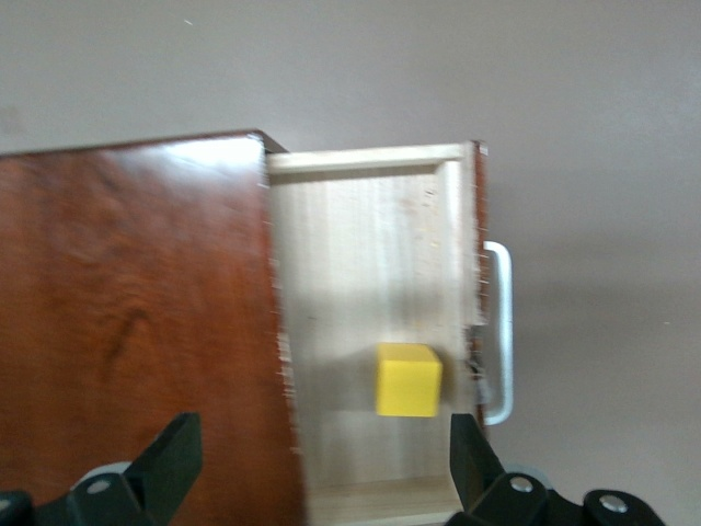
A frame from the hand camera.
Q: In this image, should the gripper shift left or right to widen the gap between itself and the handle at (507,393)?
A: Left.
Q: Name the horizontal side of the gripper, as seen in the picture, where the yellow block at (410,367) is.
A: Right.
Q: Moving 34 cm along the pointing direction, do the gripper's fingertips overshoot the yellow block at (410,367)? True or false?
A: True.
